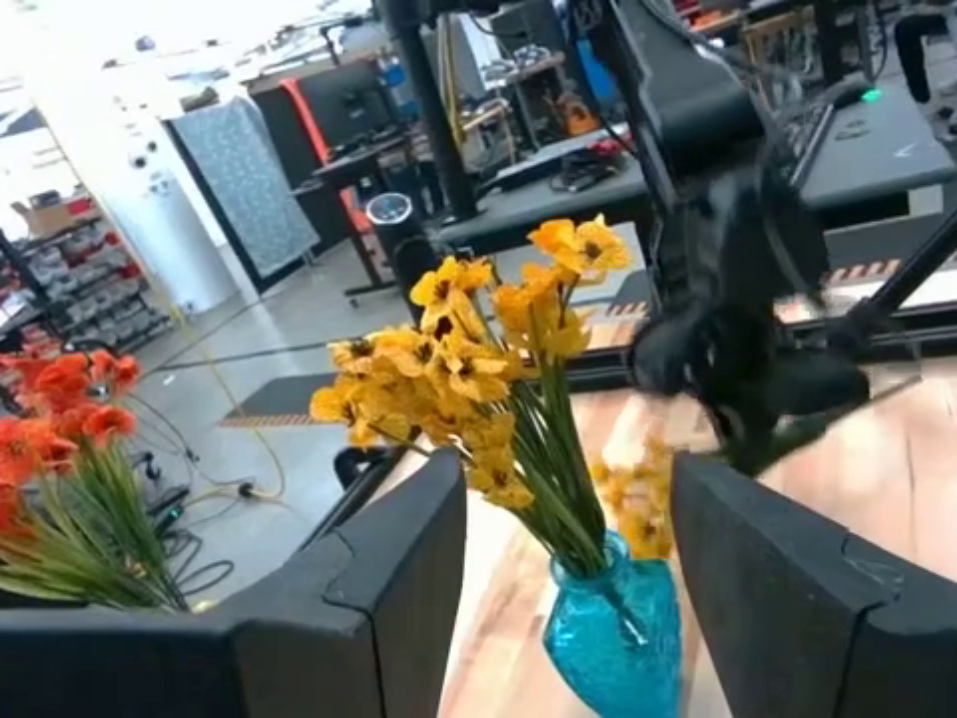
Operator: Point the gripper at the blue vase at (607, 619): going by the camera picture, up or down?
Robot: Down.
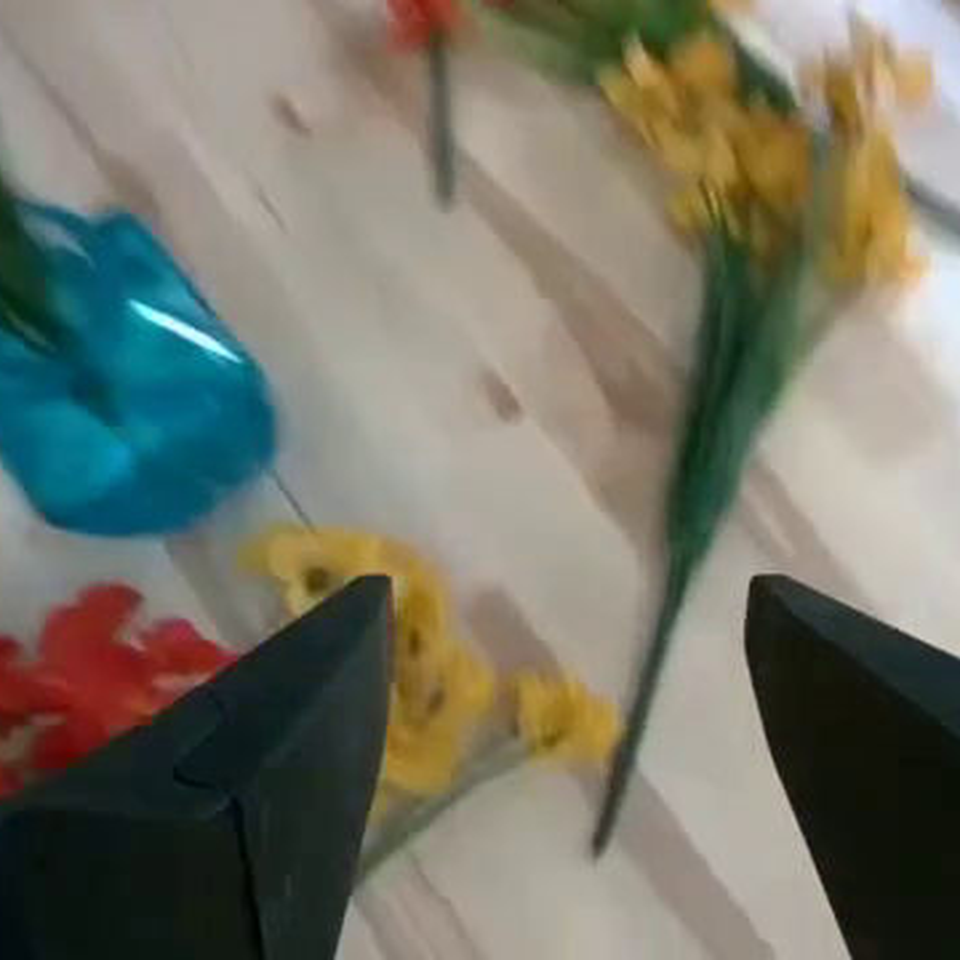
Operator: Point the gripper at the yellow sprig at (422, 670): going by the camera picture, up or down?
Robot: Down.
